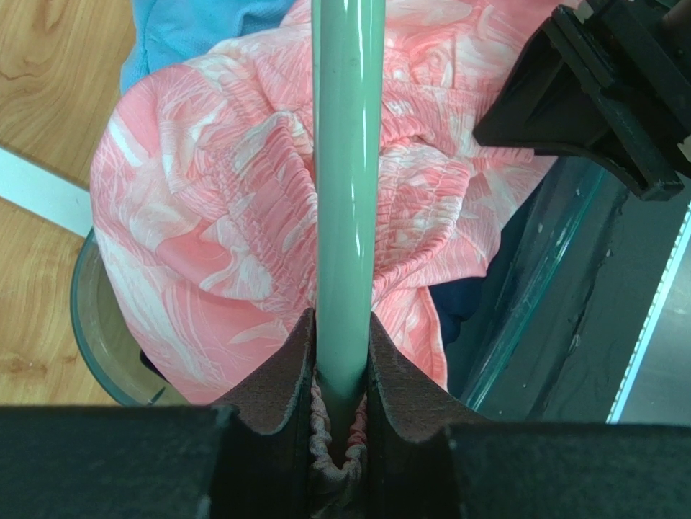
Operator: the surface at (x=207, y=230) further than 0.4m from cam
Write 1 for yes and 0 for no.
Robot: 0
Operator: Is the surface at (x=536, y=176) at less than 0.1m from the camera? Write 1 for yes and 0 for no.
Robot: 0
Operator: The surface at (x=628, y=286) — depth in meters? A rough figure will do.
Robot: Its depth is about 0.39m.
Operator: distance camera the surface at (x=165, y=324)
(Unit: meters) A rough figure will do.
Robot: About 0.20m from the camera.
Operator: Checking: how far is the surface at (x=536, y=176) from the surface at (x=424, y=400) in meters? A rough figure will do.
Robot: Looks like 0.25m.
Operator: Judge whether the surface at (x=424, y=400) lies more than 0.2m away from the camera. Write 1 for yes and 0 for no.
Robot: 0
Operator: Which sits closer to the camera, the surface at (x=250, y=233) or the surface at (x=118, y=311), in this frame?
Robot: The surface at (x=250, y=233) is nearer.
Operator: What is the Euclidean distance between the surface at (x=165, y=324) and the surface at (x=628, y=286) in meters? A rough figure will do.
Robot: The distance is about 0.36m.
